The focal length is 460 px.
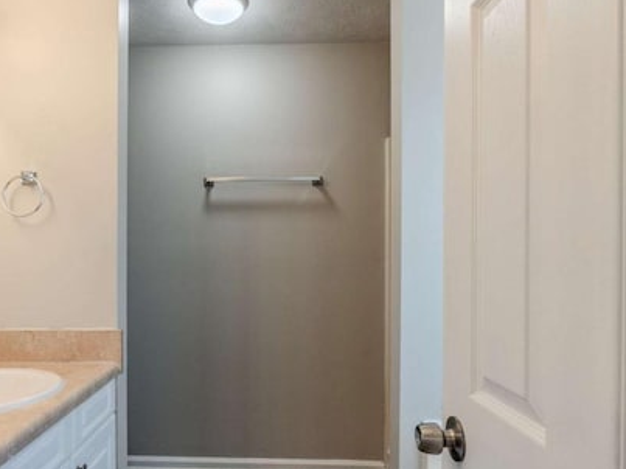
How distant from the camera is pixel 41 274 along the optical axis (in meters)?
1.60

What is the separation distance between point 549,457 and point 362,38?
8.49 ft

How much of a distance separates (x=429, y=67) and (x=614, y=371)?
151cm

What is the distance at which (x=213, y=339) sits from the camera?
8.55 ft

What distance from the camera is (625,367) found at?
47cm

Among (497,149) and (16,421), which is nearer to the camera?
(497,149)

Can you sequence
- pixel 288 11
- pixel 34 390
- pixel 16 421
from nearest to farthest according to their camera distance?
pixel 16 421, pixel 34 390, pixel 288 11

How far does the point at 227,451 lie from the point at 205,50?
236 centimetres

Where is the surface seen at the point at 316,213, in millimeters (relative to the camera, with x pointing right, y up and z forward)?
(3, 117, 2710)

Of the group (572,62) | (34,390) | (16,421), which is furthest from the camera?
(34,390)

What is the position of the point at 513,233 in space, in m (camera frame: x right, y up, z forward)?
(0.26, 0.00, 0.66)

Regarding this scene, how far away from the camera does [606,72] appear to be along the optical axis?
50 cm

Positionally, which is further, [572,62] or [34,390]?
[34,390]

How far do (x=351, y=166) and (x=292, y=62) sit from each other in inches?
27.5

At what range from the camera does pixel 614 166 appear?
487 mm

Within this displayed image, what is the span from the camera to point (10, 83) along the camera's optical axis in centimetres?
163

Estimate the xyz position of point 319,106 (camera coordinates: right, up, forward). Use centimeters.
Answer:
(2, 74, 276)

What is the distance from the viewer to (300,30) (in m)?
2.62

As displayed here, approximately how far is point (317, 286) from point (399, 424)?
107cm

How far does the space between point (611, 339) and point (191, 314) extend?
2378 millimetres

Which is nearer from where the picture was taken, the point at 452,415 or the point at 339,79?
the point at 452,415

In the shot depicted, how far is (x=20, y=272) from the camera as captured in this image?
5.23 ft

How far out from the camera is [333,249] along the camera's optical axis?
2706 mm
